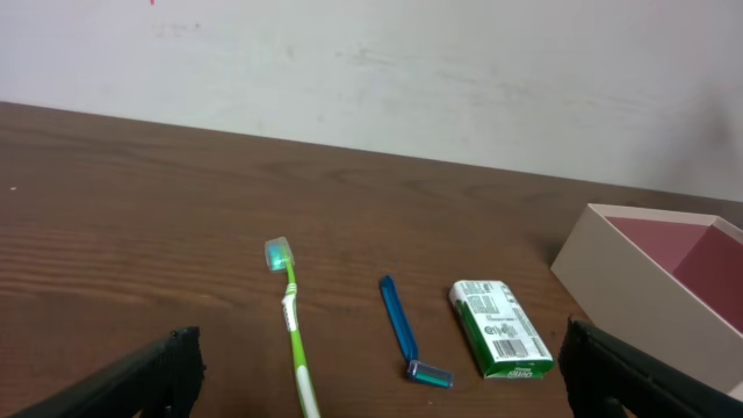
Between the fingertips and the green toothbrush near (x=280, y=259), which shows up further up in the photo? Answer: the green toothbrush near (x=280, y=259)
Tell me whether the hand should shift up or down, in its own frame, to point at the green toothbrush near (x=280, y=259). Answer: down
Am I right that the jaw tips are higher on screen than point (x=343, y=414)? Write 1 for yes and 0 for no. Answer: 1
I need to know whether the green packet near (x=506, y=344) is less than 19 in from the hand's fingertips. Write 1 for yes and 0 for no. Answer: 1
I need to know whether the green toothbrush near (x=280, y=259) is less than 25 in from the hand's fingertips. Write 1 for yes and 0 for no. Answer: 1
